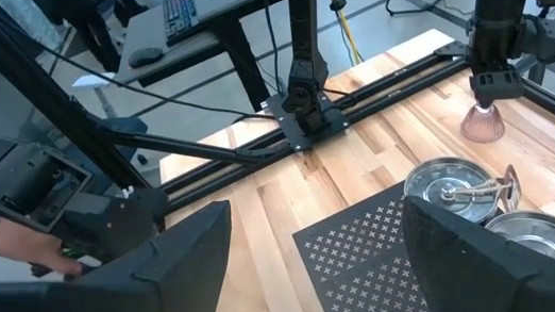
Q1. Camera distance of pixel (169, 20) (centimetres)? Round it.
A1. approx. 128 cm

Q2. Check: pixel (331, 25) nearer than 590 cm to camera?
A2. yes

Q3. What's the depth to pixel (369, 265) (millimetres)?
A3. approx. 367 mm

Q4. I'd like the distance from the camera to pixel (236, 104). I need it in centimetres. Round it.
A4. approx. 244 cm

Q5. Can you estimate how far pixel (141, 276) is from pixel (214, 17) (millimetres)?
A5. approx. 1115 mm

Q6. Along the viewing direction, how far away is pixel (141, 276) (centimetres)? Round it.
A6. approx. 6 cm

